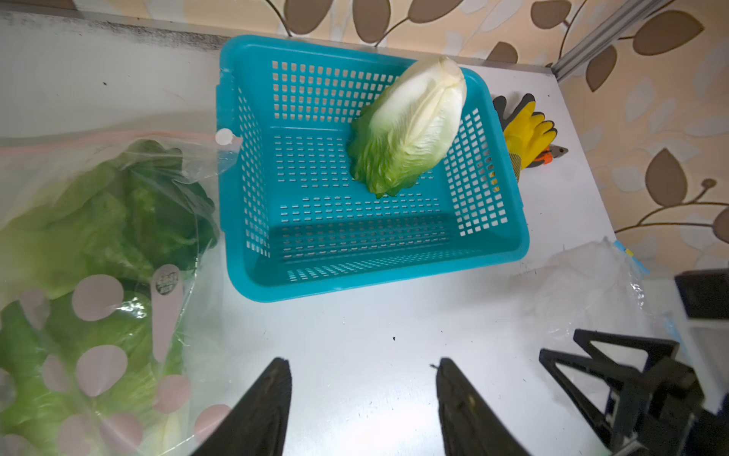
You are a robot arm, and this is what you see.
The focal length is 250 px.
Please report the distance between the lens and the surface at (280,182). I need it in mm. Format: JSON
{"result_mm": 349}
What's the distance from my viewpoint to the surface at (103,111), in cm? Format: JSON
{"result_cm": 30.6}
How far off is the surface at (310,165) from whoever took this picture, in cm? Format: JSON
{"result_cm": 36.9}
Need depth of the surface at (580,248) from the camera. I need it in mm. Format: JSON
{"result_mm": 501}
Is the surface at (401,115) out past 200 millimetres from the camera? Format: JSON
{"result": true}
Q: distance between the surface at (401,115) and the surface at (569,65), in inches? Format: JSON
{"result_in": 25.5}
